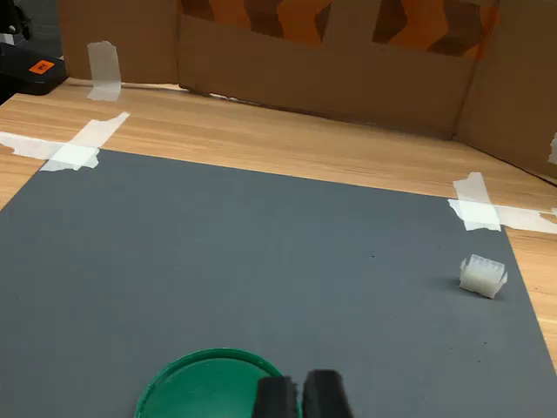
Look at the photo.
**Question:** Can you measure the surface at 166,128 to the surface at 47,85?
**Answer:** ~6.0 in.

**Question:** What distance is the surface at 505,84 from the camera at?
**Answer:** ~20.6 in.

**Question:** How much further from the lens than the surface at 133,342 is the surface at 473,279?
**Answer:** ~2.2 in.

